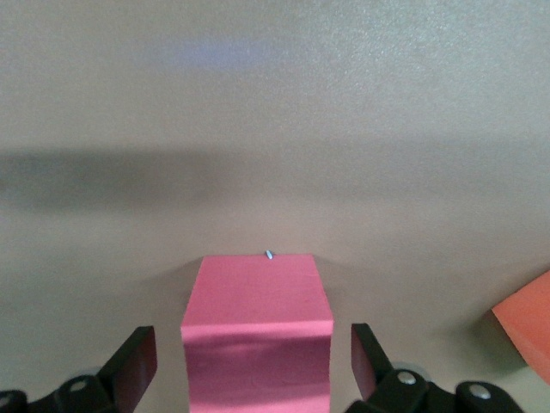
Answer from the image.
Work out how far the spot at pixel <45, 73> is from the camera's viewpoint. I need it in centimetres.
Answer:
14.7 centimetres
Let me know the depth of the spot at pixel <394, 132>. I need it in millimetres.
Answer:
165 millimetres
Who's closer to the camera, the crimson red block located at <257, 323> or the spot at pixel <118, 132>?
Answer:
The crimson red block located at <257, 323>
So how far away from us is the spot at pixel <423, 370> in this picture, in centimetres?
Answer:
20.4 centimetres
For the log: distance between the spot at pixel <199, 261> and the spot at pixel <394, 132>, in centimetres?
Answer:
12.0 centimetres
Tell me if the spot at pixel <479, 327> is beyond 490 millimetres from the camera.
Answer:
No
